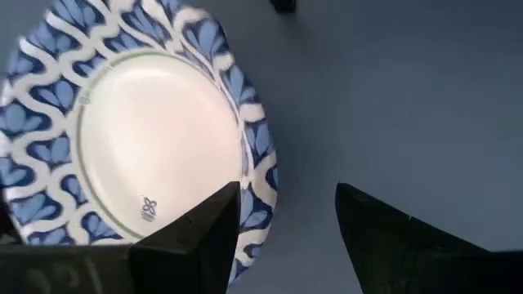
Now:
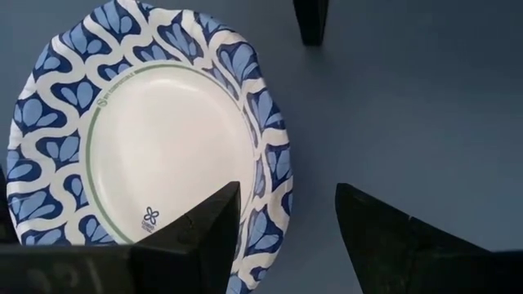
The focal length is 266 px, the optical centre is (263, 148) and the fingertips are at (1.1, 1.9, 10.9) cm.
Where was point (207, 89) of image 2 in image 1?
[185, 74]
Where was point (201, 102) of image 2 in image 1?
[182, 87]
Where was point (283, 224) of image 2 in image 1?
[271, 199]
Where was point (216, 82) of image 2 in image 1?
[191, 64]
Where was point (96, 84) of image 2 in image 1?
[75, 82]
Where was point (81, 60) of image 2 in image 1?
[53, 59]
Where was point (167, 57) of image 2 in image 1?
[139, 45]
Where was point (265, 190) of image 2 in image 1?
[249, 167]
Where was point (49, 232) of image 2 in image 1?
[53, 232]
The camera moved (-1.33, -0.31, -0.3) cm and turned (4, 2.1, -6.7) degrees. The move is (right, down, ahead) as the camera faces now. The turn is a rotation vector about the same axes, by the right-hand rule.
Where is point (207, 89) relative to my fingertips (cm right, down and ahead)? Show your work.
In image 1: (185, 74)
Lens distortion: small
Without the rotation = (185, 74) rotated by (-4, -2.1, 6.7) degrees = (184, 84)
Disparity in x = 184 - 207 = -23 px
Pixels from centre = 184 - 263 = -79 px
Depth = (focal length · move right - pixels from centre · move ahead) / disparity = (266 · (-1.33) - (-79) · (-0.3)) / (-23) = (-353.78 - 23.7) / (-23) = -377.48 / (-23) = 16.4 cm
Right of the camera = (x - centre x) · depth / focal length = (207 - 263) · 16.4 / 266 = -3.5 cm
Down from the camera = (y - centre y) · depth / focal length = (89 - 148) · 16.4 / 266 = -3.6 cm
Offset = (right, down, depth) - fingertips = (-3.5, -3.6, 16.4) - (1.1, 1.9, 10.9) = (-4.6, -5.5, 5.5) cm
Between the fingers? no
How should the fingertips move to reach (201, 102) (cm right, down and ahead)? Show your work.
In image 1: (182, 87)
Lens distortion: small
Without the rotation = (182, 87) rotated by (-4, -2.1, 6.7) degrees = (179, 96)
Disparity in x = 179 - 201 = -22 px
Pixels from centre = 179 - 263 = -84 px
Depth = (focal length · move right - pixels from centre · move ahead) / disparity = (266 · (-1.33) - (-84) · (-0.3)) / (-22) = (-353.78 - 25.2) / (-22) = -378.98 / (-22) = 17.2 cm
Right of the camera = (x - centre x) · depth / focal length = (201 - 263) · 17.2 / 266 = -4.0 cm
Down from the camera = (y - centre y) · depth / focal length = (102 - 148) · 17.2 / 266 = -3.0 cm
Offset = (right, down, depth) - fingertips = (-4.0, -3.0, 17.2) - (1.1, 1.9, 10.9) = (-5.1, -4.9, 6.3) cm
Between the fingers? no
